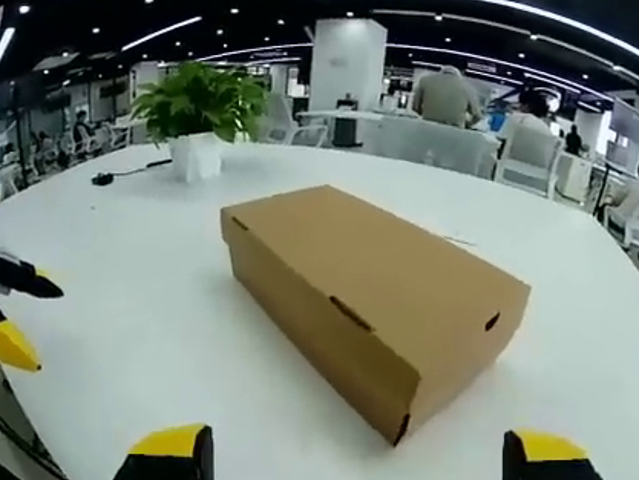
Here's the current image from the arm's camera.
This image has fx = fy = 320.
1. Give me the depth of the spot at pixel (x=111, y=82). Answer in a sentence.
From the look of it, the spot at pixel (x=111, y=82) is 5.43m from the camera.
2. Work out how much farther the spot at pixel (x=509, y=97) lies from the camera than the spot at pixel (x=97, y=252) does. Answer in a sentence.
From the viewpoint, the spot at pixel (x=509, y=97) is farther than the spot at pixel (x=97, y=252) by approximately 4.68m.
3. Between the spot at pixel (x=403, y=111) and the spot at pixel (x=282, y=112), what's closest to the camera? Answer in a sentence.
Of the spot at pixel (x=403, y=111) and the spot at pixel (x=282, y=112), the one in front from the camera's view is the spot at pixel (x=282, y=112).
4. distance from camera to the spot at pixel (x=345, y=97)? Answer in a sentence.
In this image, the depth of the spot at pixel (x=345, y=97) is roughly 5.26m.
